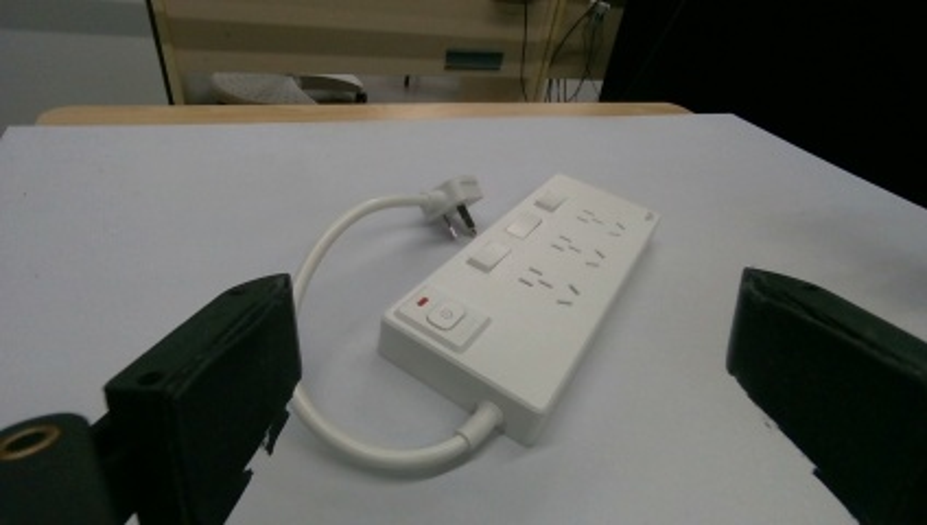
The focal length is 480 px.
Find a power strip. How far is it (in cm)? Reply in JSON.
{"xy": [488, 333], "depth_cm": 22.2}
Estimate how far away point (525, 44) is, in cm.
160.9
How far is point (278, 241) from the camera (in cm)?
29.0
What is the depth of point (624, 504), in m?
0.192
